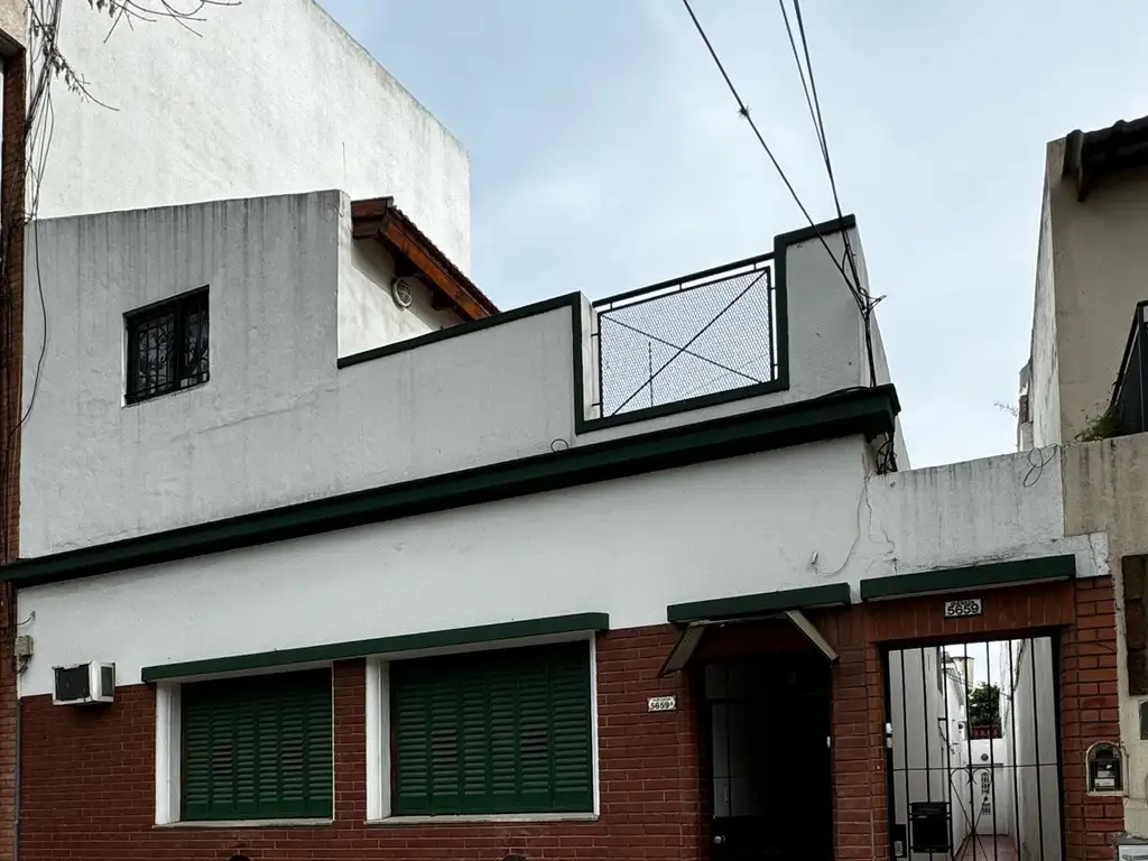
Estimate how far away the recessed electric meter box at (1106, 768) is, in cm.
800.8
